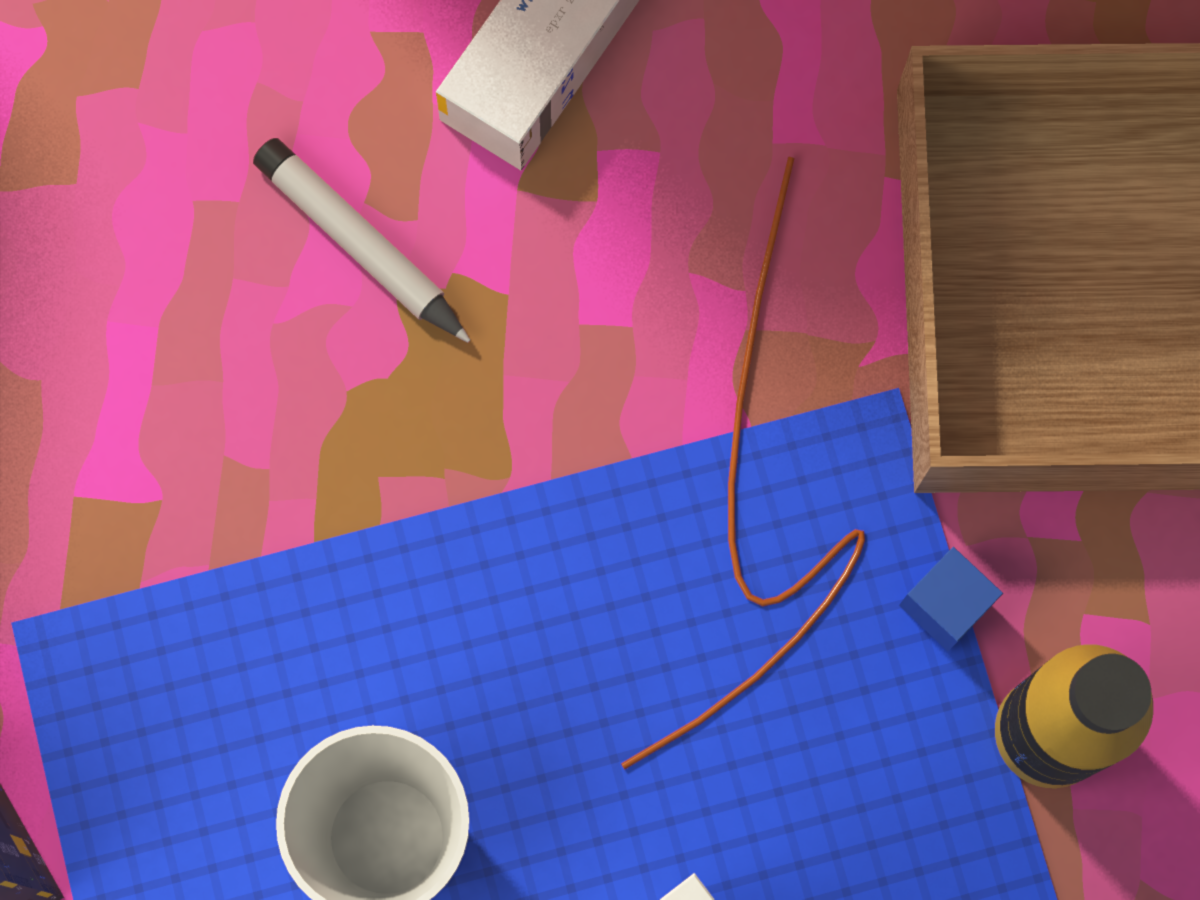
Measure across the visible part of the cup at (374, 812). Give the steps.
Actual size ≈ 7.7 cm
Edges: (277, 812), (467, 812)
Apparent size = 467 - 277 = 190 px
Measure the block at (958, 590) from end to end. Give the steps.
Actual size ≈ 3.5 cm
Edges: (923, 627), (978, 570)
Apparent size = √((978 - 923)² + (627 - 570)²) = 79 px
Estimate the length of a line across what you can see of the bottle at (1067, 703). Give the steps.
Actual size ≈ 4.8 cm
Edges: (1044, 664), (1104, 768)
Apparent size = √((1104 - 1044)² + (768 - 664)²) = 120 px
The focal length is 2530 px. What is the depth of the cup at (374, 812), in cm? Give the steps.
Distance from the camera = focal length · actual size / apparent size = 2530 · 7.7 / 190 = 102.5 cm
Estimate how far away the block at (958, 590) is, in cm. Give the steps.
Distance from the camera = focal length · actual size / apparent size = 2530 · 3.5 / 79 = 112.1 cm
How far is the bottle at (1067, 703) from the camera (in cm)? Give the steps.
Distance from the camera = focal length · actual size / apparent size = 2530 · 4.8 / 120 = 101.2 cm
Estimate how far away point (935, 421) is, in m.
1.093
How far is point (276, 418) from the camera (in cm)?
114.8
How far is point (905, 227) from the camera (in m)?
1.160
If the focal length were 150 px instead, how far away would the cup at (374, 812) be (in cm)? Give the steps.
Distance from the camera = focal length · actual size / apparent size = 150 · 7.7 / 190 = 6.1 cm
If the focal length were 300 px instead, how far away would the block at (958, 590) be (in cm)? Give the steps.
Distance from the camera = focal length · actual size / apparent size = 300 · 3.5 / 79 = 13.3 cm
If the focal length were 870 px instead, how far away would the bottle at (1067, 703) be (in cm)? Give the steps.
Distance from the camera = focal length · actual size / apparent size = 870 · 4.8 / 120 = 34.8 cm
